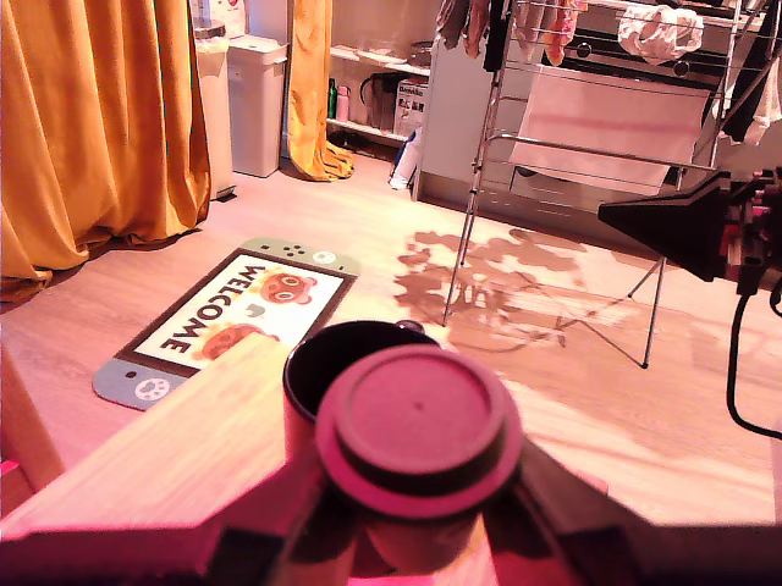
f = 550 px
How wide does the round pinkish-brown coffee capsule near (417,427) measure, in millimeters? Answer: 34mm.
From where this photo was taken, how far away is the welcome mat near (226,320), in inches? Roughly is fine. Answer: 64in.
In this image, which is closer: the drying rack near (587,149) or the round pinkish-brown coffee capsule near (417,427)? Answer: The round pinkish-brown coffee capsule.
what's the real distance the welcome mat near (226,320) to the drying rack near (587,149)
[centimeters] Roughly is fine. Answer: 115cm.
